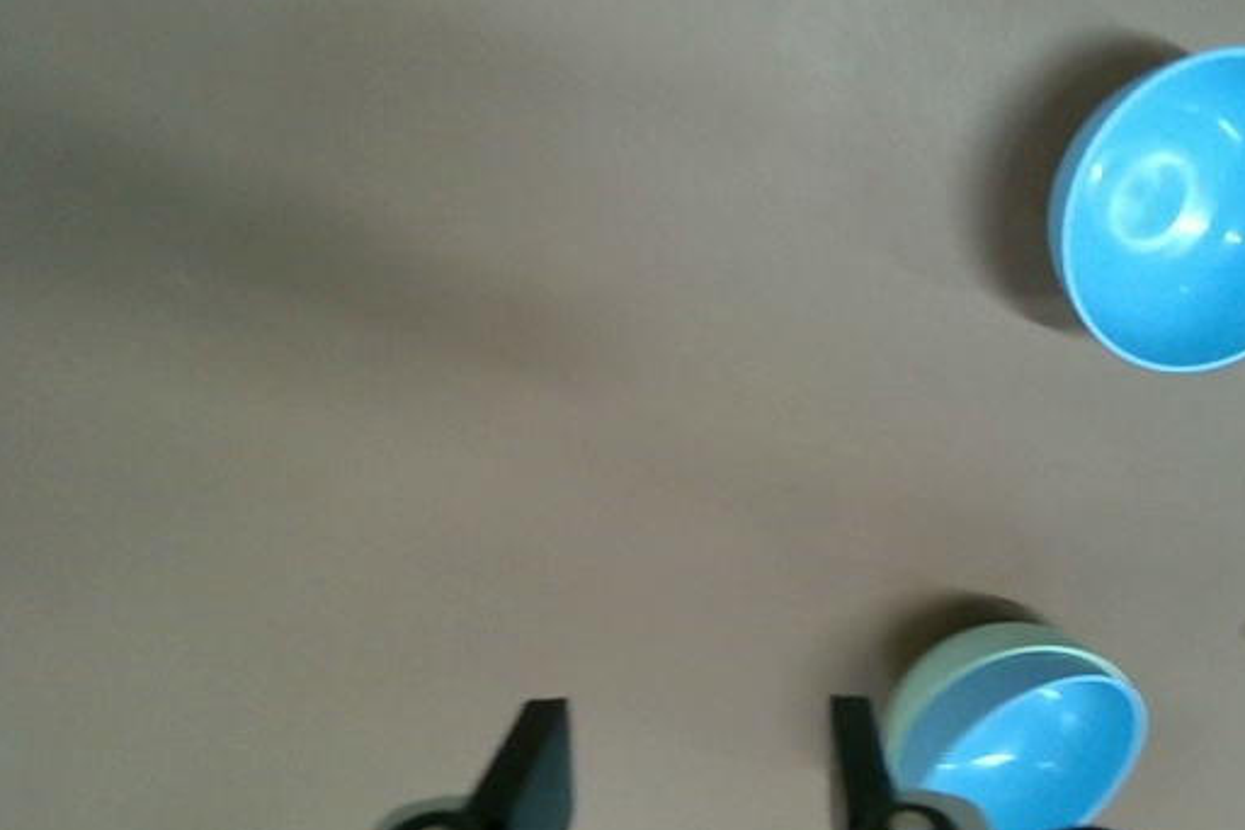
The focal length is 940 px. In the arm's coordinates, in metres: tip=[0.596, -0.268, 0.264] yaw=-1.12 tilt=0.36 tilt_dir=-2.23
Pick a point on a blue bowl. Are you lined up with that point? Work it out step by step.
Blue bowl: pixel (1037, 748)
Where the gripper would land: (632, 292)
Gap right in the picture: about 0.193 m
Gap up in the picture: about -0.249 m
Picture right, in the arm's axes = (cos(yaw), sin(yaw)) = (cos(-1.12), sin(-1.12)) = (0.436, -0.900)
Picture up, in the arm's axes = (-sin(yaw), cos(yaw)) = (0.900, 0.436)
Move = gap right * picture right + gap up * picture up = 0.193 * (0.436, -0.900) + (-0.249) * (0.900, 0.436) = (-0.140, -0.282) m
New position = tip + move = (0.596, -0.268) + (-0.140, -0.282) = (0.456, -0.550) m
Distance to move = sqrt((-0.140)^2 + (-0.282)^2) = 0.315 m
Lined up (within 0.02 m)? 0.315 >= 0.02, so no
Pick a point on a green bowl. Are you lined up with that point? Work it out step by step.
Green bowl: pixel (957, 668)
Where the gripper would land: (632, 292)
Gap right in the picture: about 0.139 m
Gap up in the picture: about -0.177 m
Picture right, in the arm's axes = (cos(yaw), sin(yaw)) = (cos(-1.12), sin(-1.12)) = (0.436, -0.900)
Picture up, in the arm's axes = (-sin(yaw), cos(yaw)) = (0.900, 0.436)
Move = gap right * picture right + gap up * picture up = 0.139 * (0.436, -0.900) + (-0.177) * (0.900, 0.436) = (-0.099, -0.202) m
New position = tip + move = (0.596, -0.268) + (-0.099, -0.202) = (0.497, -0.470) m
Distance to move = sqrt((-0.099)^2 + (-0.202)^2) = 0.225 m
Lined up (within 0.02 m)? 0.225 >= 0.02, so no
